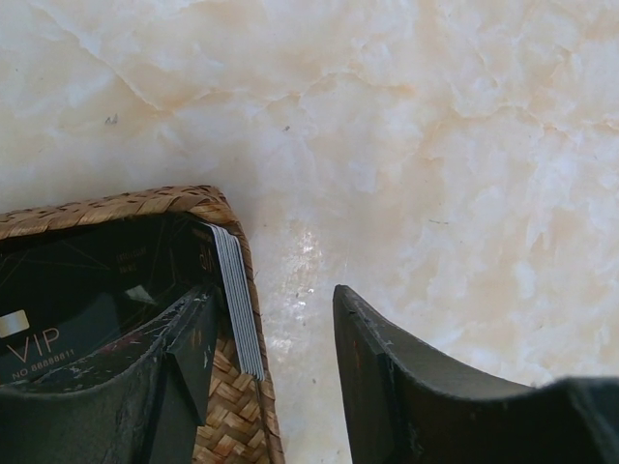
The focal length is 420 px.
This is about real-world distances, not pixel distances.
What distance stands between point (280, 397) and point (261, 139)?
0.147 metres

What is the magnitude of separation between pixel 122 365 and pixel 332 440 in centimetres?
21.3

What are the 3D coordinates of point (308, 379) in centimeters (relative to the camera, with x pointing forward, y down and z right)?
(24.5, 8.7, -0.1)

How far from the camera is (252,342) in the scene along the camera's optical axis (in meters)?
0.150

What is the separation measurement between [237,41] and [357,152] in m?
0.085

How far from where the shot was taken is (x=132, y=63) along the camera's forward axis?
0.197m

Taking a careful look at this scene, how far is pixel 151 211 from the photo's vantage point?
0.454ft

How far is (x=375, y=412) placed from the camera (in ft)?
0.275

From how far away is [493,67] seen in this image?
0.246 meters

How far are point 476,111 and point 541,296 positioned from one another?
128 millimetres

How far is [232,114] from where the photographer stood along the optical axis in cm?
21.3

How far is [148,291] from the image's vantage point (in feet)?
0.673

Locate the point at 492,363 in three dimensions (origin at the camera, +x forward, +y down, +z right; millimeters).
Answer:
(277, 86, 118)

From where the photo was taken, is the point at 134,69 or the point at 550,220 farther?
the point at 550,220

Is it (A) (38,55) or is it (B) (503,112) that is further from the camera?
(B) (503,112)

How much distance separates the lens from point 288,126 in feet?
0.725

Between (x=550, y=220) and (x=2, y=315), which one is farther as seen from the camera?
(x=550, y=220)

